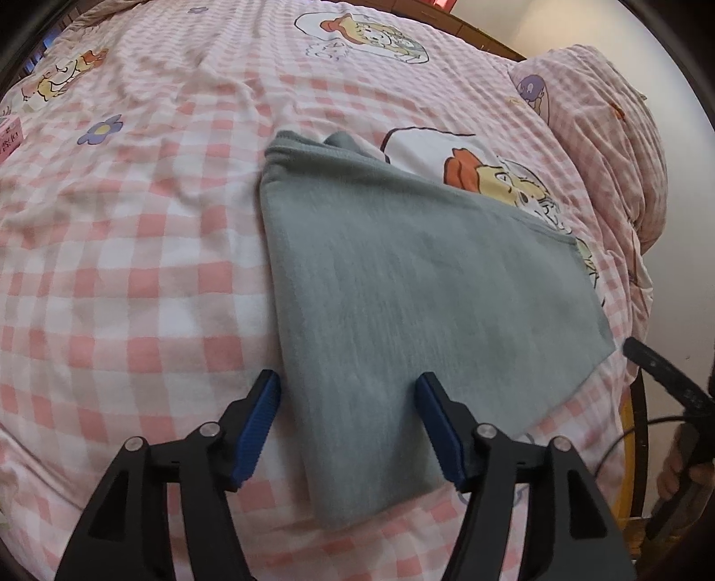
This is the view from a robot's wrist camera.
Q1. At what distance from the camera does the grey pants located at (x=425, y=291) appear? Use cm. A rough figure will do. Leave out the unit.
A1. 14

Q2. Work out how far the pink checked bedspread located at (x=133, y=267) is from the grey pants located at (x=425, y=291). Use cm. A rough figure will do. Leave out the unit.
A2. 15

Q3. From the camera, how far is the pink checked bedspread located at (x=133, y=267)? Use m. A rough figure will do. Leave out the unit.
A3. 0.10

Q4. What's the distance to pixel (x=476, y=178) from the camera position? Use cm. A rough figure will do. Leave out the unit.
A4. 23

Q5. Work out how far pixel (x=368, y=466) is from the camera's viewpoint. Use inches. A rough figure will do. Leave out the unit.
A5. 4

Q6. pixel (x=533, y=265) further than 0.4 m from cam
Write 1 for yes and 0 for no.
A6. 0

